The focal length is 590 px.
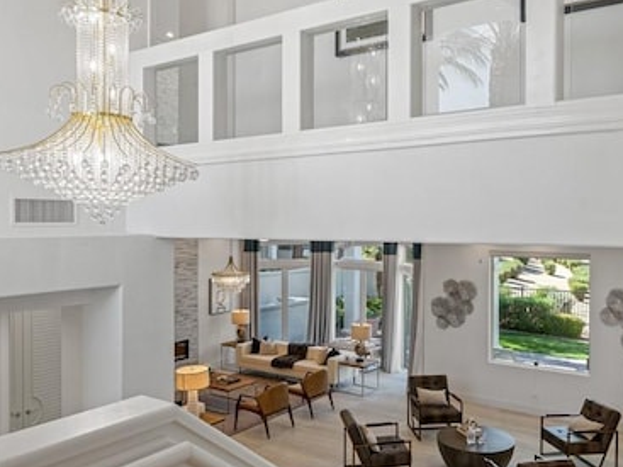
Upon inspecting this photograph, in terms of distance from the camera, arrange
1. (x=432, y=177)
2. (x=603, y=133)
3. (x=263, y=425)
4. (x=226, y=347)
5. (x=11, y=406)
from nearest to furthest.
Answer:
(x=603, y=133), (x=432, y=177), (x=11, y=406), (x=263, y=425), (x=226, y=347)

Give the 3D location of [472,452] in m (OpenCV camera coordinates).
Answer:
(1.96, 2.65, 7.05)

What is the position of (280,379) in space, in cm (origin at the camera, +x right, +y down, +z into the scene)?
(-55, 272, 1109)

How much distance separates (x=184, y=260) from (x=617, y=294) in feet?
24.0

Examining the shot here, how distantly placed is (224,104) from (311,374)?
21.2 feet

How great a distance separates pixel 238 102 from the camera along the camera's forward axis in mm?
4268

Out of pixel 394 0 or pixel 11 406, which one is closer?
pixel 394 0

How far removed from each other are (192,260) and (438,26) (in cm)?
855

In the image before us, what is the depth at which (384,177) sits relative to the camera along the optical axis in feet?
11.0

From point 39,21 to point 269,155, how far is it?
2218mm

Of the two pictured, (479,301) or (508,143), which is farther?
(479,301)

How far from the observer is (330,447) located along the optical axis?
27.4 feet

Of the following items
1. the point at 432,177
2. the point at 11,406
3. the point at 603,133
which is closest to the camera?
the point at 603,133

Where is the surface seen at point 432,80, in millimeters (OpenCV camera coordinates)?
(693, -875, 3300)

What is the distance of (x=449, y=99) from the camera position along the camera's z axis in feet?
10.5

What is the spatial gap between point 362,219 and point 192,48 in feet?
6.53

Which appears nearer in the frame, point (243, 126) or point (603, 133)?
point (603, 133)

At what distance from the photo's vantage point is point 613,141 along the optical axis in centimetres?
259

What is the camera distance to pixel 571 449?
7.19 m

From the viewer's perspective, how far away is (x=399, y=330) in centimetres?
1223

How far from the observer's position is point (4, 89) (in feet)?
14.4

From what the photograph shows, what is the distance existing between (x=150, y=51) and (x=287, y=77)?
1.50 meters

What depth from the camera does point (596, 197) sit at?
2.63 meters
